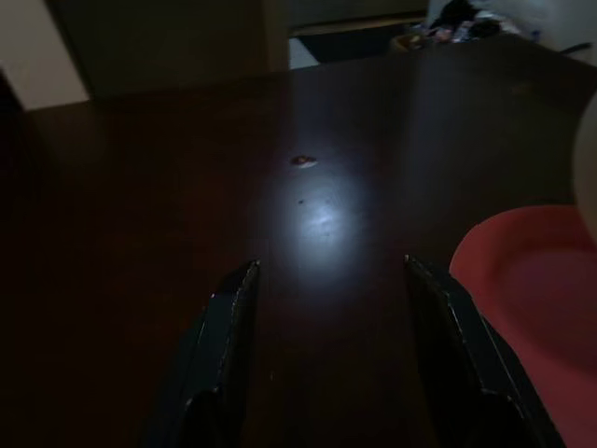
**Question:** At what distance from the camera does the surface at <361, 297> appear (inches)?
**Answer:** 9.9 in

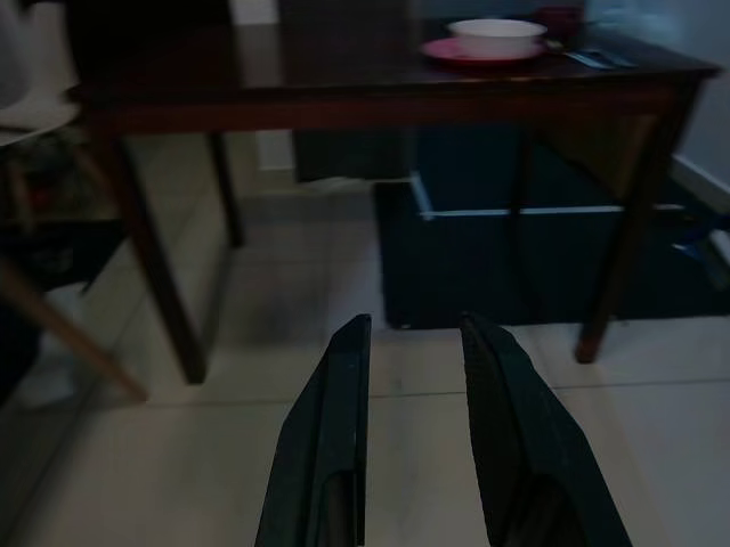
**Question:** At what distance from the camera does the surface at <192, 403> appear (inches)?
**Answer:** 39.9 in

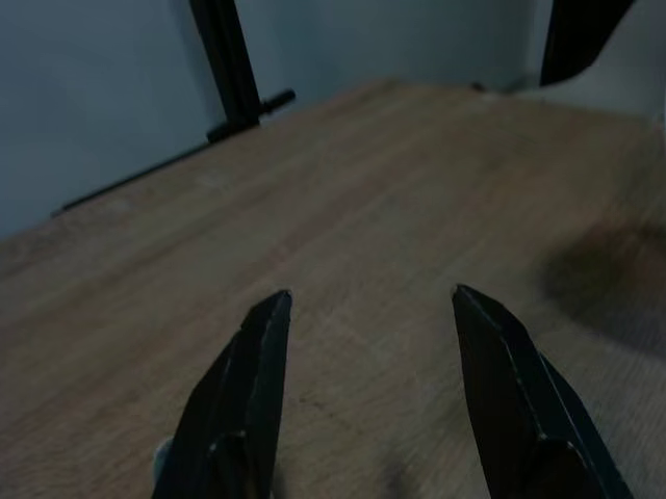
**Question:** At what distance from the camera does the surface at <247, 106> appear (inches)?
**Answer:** 34.2 in

